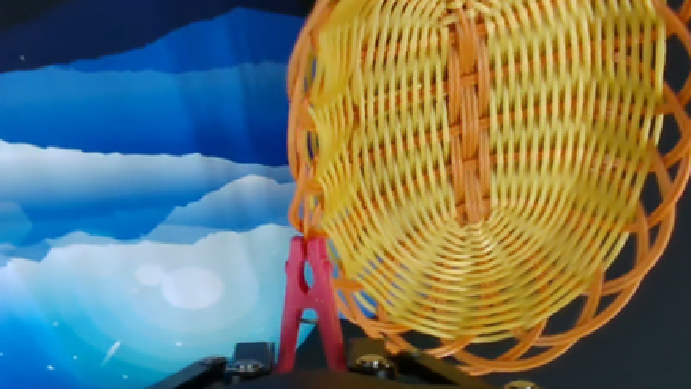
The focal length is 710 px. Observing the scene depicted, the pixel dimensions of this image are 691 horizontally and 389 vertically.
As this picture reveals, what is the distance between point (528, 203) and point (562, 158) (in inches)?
0.96

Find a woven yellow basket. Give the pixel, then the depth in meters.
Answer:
(497,113), 0.287 meters

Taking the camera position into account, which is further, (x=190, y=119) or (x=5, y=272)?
(x=5, y=272)

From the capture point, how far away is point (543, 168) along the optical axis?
302 millimetres

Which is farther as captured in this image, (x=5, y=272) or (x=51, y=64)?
(x=5, y=272)

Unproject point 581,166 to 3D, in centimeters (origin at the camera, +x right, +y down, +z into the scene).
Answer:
(9.7, -1.2, 29.9)

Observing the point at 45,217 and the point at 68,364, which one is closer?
the point at 45,217

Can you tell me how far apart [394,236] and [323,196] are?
4.7cm

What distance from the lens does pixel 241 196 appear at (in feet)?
1.02

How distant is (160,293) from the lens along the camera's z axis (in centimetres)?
34.4

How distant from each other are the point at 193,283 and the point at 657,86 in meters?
0.22

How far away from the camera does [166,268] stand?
1.094ft

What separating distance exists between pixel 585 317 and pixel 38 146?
0.24 m

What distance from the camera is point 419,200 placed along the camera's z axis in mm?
310

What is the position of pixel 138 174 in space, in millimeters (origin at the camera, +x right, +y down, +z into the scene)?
(-88, -8, 299)

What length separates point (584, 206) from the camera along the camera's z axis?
30.8 centimetres

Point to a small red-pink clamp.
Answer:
[309, 302]

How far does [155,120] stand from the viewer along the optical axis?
11.16 inches

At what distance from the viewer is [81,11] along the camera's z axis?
0.824 ft
